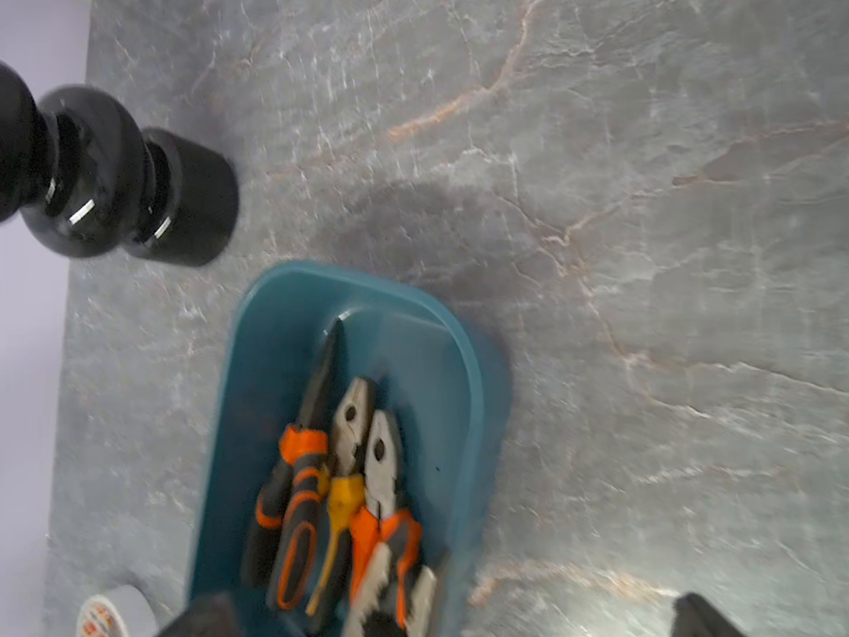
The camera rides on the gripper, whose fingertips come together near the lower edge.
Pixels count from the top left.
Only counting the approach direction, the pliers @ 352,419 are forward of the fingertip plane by 0.186m.
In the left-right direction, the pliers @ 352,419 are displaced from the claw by 0.059m to the left.
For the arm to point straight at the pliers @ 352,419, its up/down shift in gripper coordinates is 0.080m down.
